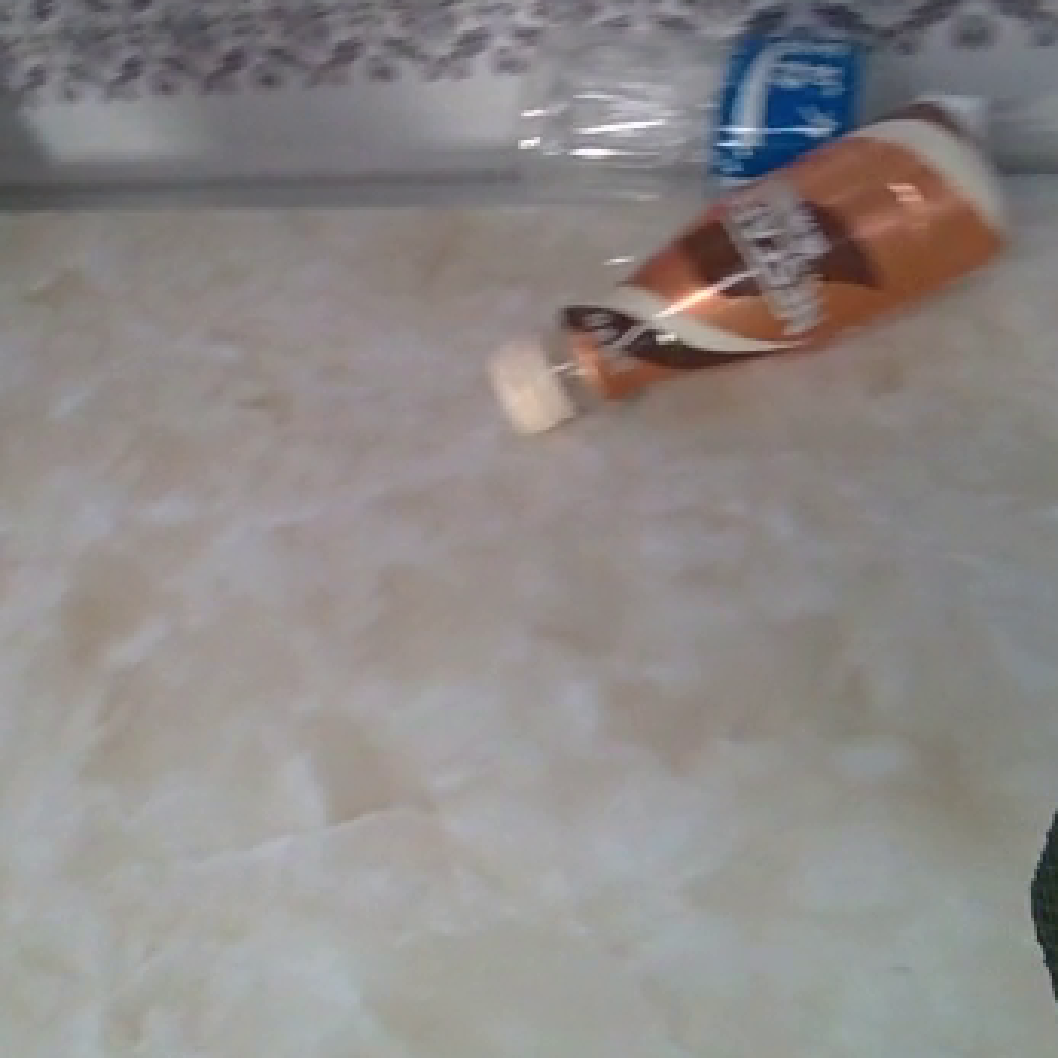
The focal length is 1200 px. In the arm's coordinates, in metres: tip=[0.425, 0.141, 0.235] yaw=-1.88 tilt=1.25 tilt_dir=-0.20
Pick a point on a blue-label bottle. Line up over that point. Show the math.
Blue-label bottle: at (711, 111)
Where the gripper would land: below the image
Offset right in the image ≈ 0.047 m
Offset up in the image ≈ 0.343 m
Image right, in the arm's axes = (cos(yaw), sin(yaw)) = (cos(-1.88), sin(-1.88)) = (-0.304, -0.953)
Image up, in the arm's axes = (-sin(yaw), cos(yaw)) = (0.953, -0.304)
Move = offset right · image right + offset up · image up = 0.047 · (-0.304, -0.953) + 0.343 · (0.953, -0.304) = (0.313, -0.149) m
New position = tip + move = (0.425, 0.141) + (0.313, -0.149) = (0.738, -0.008) m
Distance to move = √(0.313² + (-0.149)²) = 0.347 m
Lined up already (within 0.02 m)? 0.347 ≥ 0.02, so no
